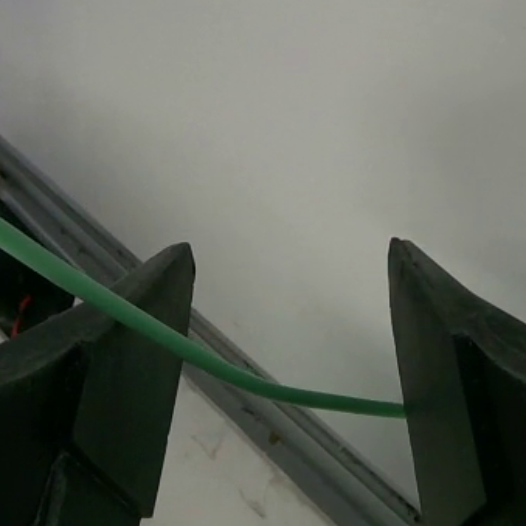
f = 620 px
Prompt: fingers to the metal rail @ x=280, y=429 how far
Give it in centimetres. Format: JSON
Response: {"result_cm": 15.3}

